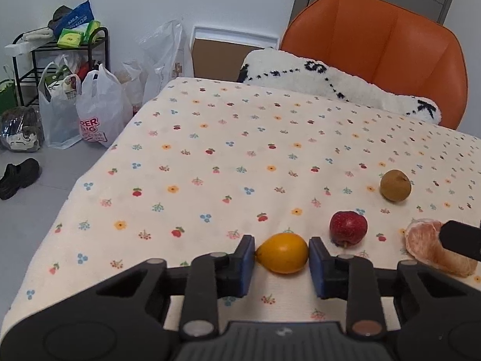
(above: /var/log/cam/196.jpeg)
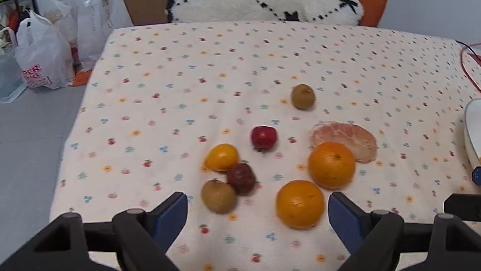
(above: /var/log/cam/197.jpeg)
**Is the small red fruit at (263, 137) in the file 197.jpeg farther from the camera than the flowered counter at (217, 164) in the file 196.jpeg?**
yes

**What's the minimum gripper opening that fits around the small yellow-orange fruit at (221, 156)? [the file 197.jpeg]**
1.1 in

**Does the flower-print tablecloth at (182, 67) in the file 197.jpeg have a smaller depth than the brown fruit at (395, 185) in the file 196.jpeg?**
no

